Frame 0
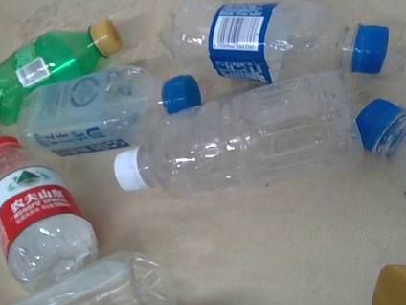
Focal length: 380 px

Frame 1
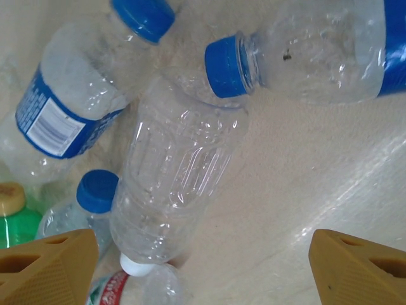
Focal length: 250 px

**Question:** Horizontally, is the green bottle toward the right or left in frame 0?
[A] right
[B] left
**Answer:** [B]

